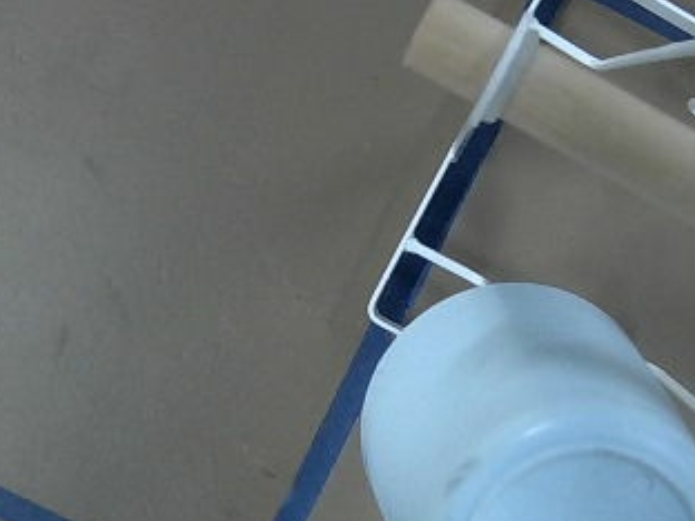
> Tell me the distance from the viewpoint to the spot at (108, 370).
roughly 0.347 metres
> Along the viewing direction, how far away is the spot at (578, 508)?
roughly 0.177 metres
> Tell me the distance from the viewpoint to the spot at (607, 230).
roughly 0.331 metres
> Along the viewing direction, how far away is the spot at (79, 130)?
roughly 0.345 metres
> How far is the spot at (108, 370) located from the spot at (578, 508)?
roughly 0.207 metres
